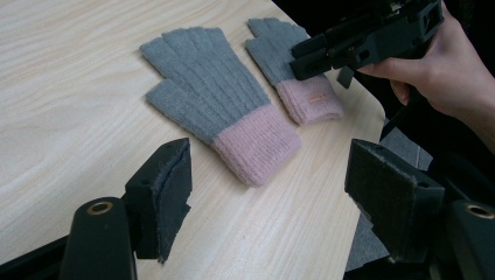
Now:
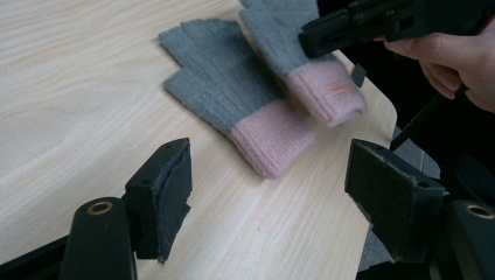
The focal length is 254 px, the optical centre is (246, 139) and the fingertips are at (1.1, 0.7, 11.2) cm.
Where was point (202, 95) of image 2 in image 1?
[185, 106]
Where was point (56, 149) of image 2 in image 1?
[37, 168]
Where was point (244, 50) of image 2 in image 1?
[228, 58]
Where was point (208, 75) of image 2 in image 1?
[190, 85]
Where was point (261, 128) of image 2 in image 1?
[244, 136]
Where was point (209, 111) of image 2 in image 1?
[192, 122]
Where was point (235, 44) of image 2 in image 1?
[218, 53]
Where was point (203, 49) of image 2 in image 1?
[186, 59]
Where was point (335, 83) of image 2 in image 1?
[314, 93]
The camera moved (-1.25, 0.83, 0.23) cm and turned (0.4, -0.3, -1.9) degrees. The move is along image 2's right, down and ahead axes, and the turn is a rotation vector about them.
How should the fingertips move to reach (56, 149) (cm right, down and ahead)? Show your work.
Match in image 1: (37, 168)
Lens distortion: small
With the camera's turn undone = (37, 168) rotated by (-0.4, 0.3, 1.9) degrees = (38, 163)
Parallax in x = 38 - 56 = -18 px
Pixels from centre = 38 - 246 = -208 px
Depth = (focal length * move right - pixels from centre * move ahead) / parallax = (254 * (-1.25) - (-208) * 0.23) / (-18) = (-317.5 - (-47.84)) / (-18) = -269.66 / (-18) = 15.0 cm
Right of the camera: about -11.4 cm
Down from the camera: about 0.6 cm
From the fingertips = (right, down, depth) - fingertips = (-11.4, 0.6, 15.0) - (1.1, 0.7, 11.2) = (-12.5, -0.1, 3.8) cm
Is that point where the fingertips would close? no
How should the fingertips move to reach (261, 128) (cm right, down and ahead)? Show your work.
Match in image 1: (244, 136)
Lens distortion: small
With the camera's turn undone = (244, 136) rotated by (-0.4, 0.3, 1.9) degrees = (245, 138)
Parallax in x = 245 - 261 = -16 px
Pixels from centre = 245 - 246 = -1 px
Depth = (focal length * move right - pixels from centre * move ahead) / parallax = (254 * (-1.25) - (-1) * 0.23) / (-16) = (-317.5 - (-0.23)) / (-16) = -317.27 / (-16) = 19.8 cm
Right of the camera = (x - centre x) * depth / focal length = (261 - 246) * 19.8 / 254 = 1.2 cm
Down from the camera = (y - centre y) * depth / focal length = (128 - 139) * 19.8 / 254 = -0.9 cm
From the fingertips = (right, down, depth) - fingertips = (1.2, -0.9, 19.8) - (1.1, 0.7, 11.2) = (0.1, -1.6, 8.6) cm
Is that point where the fingertips would close? no
